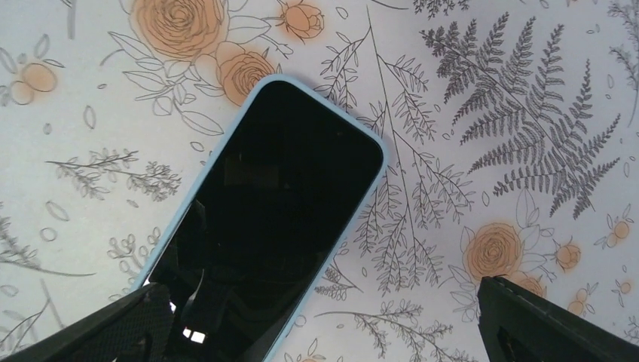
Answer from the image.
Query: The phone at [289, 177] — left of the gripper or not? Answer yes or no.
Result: Yes
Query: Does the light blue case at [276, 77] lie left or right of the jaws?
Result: left
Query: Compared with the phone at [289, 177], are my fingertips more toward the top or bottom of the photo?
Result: Bottom
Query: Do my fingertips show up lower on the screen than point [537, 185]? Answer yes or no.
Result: Yes
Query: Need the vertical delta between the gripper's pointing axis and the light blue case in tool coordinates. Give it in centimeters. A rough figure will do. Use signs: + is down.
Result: -5
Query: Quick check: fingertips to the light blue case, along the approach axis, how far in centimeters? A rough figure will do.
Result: 8
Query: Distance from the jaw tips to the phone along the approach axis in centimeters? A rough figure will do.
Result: 7
